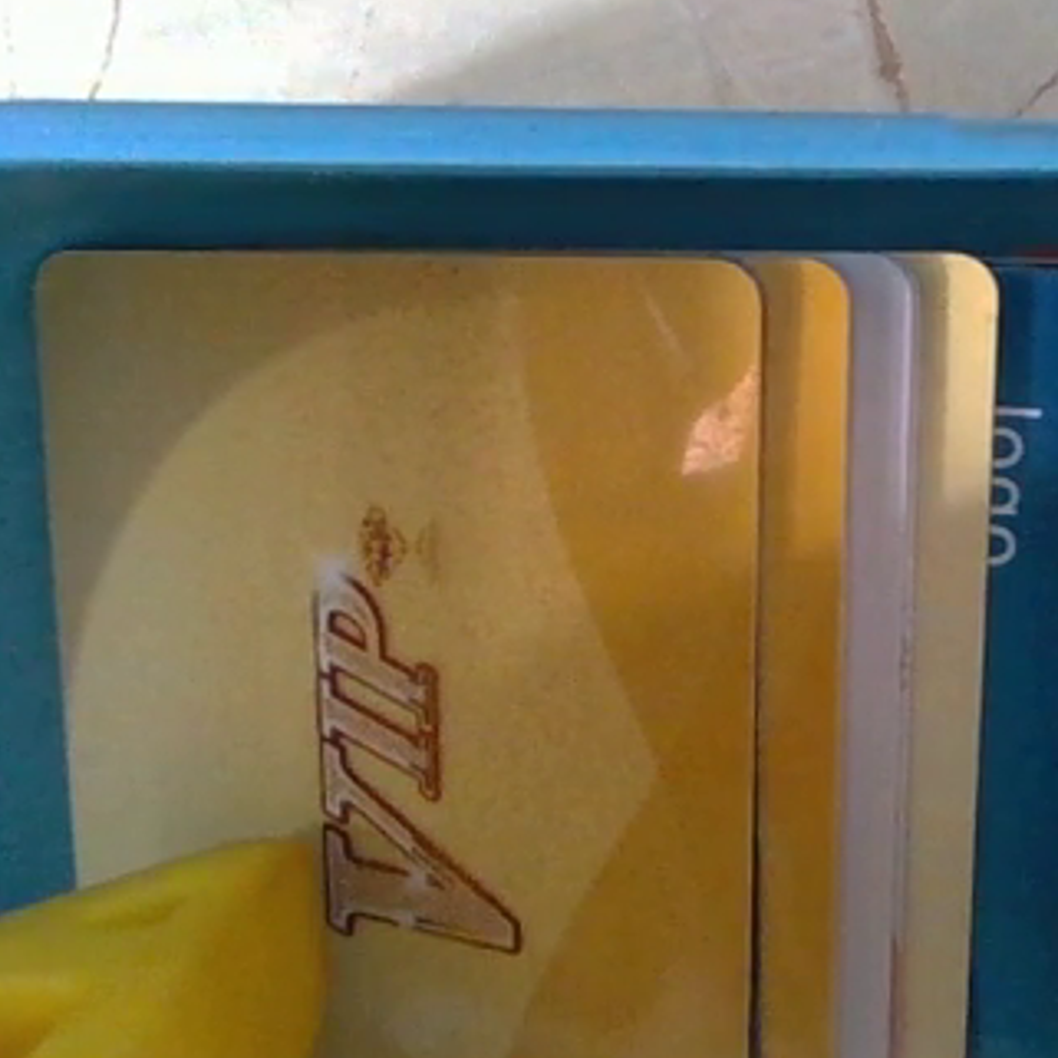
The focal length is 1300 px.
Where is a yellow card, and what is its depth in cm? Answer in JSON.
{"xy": [403, 522], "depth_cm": 9.2}
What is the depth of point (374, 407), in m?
0.091
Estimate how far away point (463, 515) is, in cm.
9.1
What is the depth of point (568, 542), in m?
0.091
